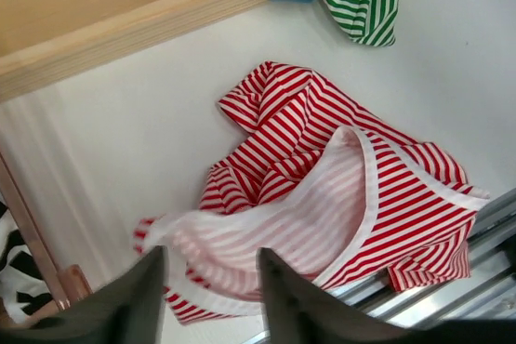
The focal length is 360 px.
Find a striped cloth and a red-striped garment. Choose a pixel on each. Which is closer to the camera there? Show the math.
Striped cloth: at (363, 6), depth ≈ 39.6 cm
Red-striped garment: at (351, 199), depth ≈ 34.9 cm
Comparison: 34.9 < 39.6
Answer: red-striped garment
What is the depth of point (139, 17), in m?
0.35
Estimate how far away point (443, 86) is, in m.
0.44
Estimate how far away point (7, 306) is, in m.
0.33
